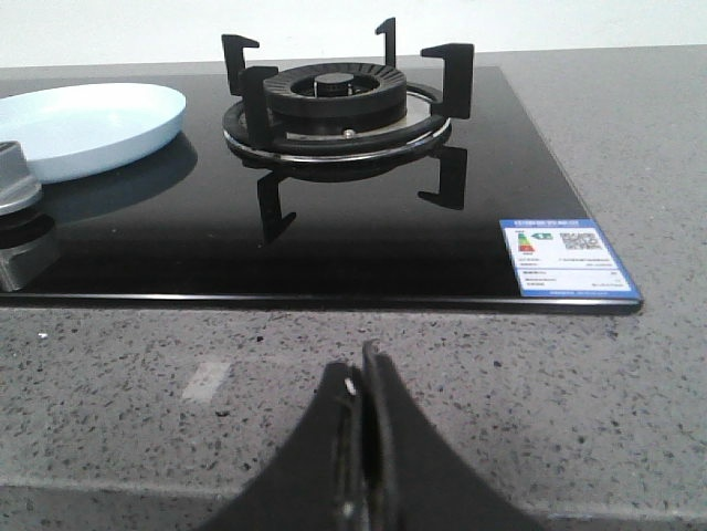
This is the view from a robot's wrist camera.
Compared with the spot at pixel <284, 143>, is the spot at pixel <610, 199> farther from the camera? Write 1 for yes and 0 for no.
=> 0
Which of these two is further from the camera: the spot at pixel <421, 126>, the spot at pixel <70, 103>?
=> Looking at the spot at pixel <421, 126> and the spot at pixel <70, 103>, the one further back is the spot at pixel <70, 103>.
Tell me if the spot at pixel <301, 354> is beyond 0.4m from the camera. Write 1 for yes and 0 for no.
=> 0
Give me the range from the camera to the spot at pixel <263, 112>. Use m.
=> The spot at pixel <263, 112> is at a depth of 0.354m.
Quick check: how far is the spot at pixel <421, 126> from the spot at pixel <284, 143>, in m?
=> Straight-line distance, the spot at pixel <421, 126> to the spot at pixel <284, 143>: 0.095m.
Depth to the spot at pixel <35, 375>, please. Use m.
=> From the viewpoint of this photo, the spot at pixel <35, 375> is 0.208m away.
